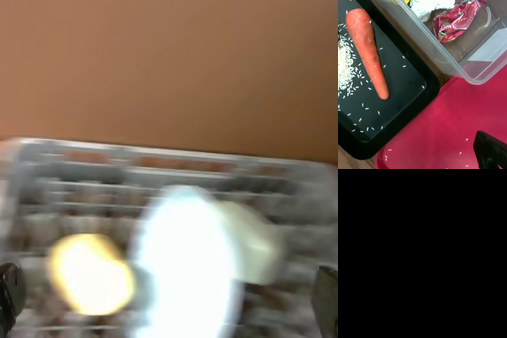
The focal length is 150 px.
Operator: Report the red wrapper at (455, 21)'s offset above or below the gripper's aim line in the gripper's own frame. Answer in mm.
Robot: A correction of 55 millimeters up.
Operator: By how much, and which way, is the red wrapper at (455, 21) off to the side of the gripper, in mm?
Robot: 97 millimeters right to line up with the red wrapper at (455, 21).
Operator: what's the side-to-side gap from the fingers to the orange carrot at (368, 51)
Answer in mm.
Robot: For the orange carrot at (368, 51): 51 millimeters left.
Operator: What left-right shift would put the TCP in line with the shallow black tray at (408, 91), in mm?
Robot: 14 millimeters right to line up with the shallow black tray at (408, 91).
Operator: Teleop check — nudging the hand 340 millimeters forward, would it still be short of the red wrapper at (455, 21)? Yes or no?
Robot: No
Operator: How far is the shallow black tray at (408, 91) beyond where the jaws currently end, along the gripper axis, in mm?
Robot: 181 millimeters from the fingertips.
